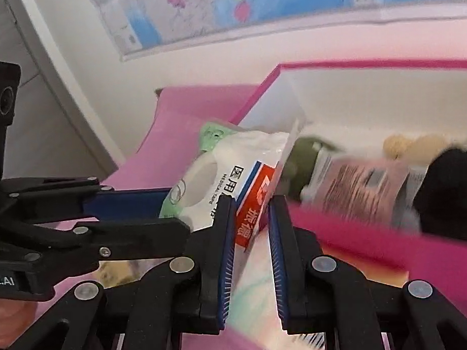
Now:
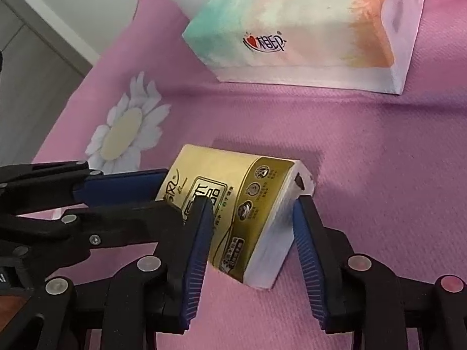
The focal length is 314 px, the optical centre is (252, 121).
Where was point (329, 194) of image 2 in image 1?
out of view
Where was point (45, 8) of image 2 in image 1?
[63, 65]
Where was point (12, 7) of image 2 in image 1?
[32, 52]
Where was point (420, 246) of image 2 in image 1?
out of view
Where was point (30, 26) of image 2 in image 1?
[44, 77]
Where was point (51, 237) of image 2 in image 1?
on the gripper
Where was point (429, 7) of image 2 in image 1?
hidden
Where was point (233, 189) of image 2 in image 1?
out of view
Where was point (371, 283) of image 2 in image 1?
on the gripper
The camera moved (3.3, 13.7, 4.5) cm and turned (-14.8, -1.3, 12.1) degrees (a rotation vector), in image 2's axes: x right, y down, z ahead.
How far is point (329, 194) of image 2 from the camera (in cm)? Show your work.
Same point in image 1: out of view, so can't triangulate
Depth ≈ 12.9 cm
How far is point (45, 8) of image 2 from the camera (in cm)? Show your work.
Same point in image 1: (63, 65)
Lens distortion: too large to triangulate
Depth ≈ 116.9 cm
